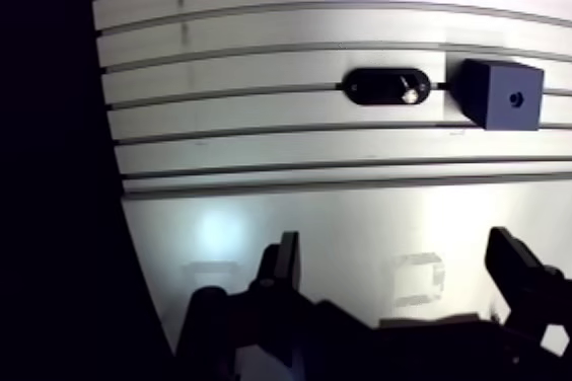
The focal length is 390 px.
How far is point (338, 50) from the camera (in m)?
0.435
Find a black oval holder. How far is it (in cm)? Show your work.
Pixel: (386, 87)
Endpoints: (339, 86), (430, 86)
Apparent span = 430 - 339 = 91 px
True span ≈ 11.1 cm
Depth = focal length · true span / apparent span = 390 · 11.1 / 91 = 47.6 cm
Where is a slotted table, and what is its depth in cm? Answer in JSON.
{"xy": [305, 152], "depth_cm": 48.8}
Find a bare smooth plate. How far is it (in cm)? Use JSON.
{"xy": [336, 232], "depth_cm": 52.7}
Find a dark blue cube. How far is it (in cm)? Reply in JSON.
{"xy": [501, 93], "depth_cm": 39.3}
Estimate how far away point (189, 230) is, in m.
0.511
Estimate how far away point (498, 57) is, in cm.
44.3
